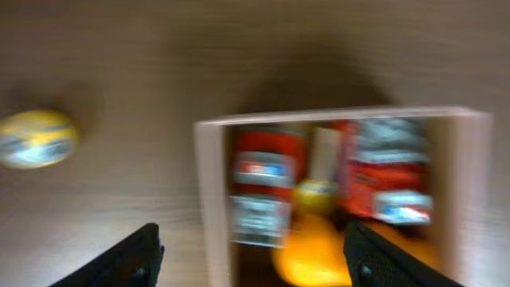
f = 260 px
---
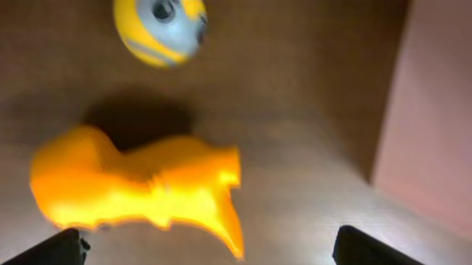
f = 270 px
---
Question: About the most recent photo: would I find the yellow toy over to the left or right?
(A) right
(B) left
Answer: B

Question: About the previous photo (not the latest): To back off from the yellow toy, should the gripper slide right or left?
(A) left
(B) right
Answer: B

